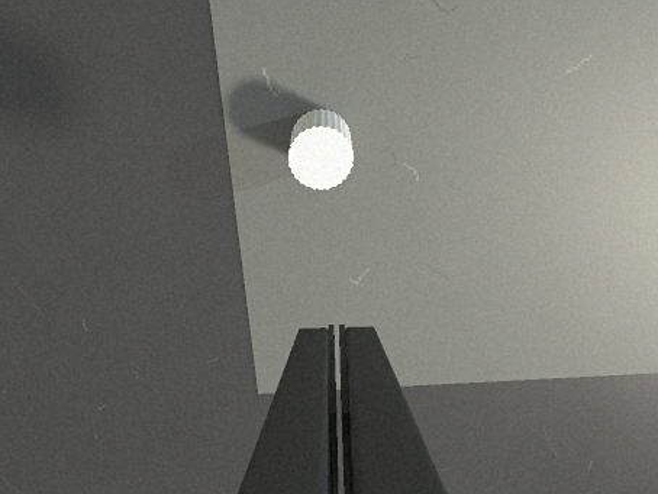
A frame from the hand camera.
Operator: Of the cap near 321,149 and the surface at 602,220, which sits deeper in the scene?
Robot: surface at 602,220
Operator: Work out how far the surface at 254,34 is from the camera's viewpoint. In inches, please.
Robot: 6.5
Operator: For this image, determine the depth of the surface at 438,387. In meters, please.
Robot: 0.209
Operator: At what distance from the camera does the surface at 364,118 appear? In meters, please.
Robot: 0.173
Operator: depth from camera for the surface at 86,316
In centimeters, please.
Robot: 19.7
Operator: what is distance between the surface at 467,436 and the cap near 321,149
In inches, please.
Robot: 4.6
